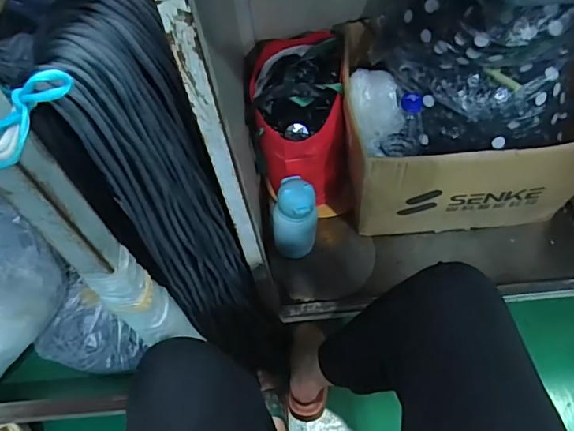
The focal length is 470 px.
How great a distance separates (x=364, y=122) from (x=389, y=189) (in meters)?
0.123

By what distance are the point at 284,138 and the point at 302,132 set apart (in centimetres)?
3.1

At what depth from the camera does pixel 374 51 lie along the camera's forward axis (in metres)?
0.828

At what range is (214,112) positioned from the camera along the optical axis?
428 mm

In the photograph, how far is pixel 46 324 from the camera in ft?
2.961

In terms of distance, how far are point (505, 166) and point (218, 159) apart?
48.1 cm

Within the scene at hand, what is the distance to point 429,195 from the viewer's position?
80.8cm

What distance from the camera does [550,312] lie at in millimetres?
879

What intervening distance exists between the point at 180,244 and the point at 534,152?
543 millimetres

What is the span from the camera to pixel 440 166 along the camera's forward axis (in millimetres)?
725

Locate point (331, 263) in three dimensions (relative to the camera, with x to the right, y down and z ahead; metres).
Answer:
(0.090, 0.096, 0.940)

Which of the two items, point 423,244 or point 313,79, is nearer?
point 313,79

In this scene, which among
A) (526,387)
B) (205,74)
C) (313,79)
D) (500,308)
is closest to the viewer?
(205,74)

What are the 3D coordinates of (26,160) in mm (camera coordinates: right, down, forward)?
(-156, -33, 284)

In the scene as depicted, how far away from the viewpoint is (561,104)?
72.0 centimetres

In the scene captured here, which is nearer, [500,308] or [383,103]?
[500,308]

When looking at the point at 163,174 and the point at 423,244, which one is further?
the point at 423,244

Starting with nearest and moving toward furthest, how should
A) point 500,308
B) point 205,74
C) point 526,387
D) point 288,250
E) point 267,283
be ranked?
point 205,74
point 526,387
point 500,308
point 267,283
point 288,250

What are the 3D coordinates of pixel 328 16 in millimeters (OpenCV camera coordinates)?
(78, -375, 885)

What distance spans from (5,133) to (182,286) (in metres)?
0.293

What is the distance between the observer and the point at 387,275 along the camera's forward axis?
0.938 metres

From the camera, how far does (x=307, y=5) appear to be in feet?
2.814

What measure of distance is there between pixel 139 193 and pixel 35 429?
74.6 cm
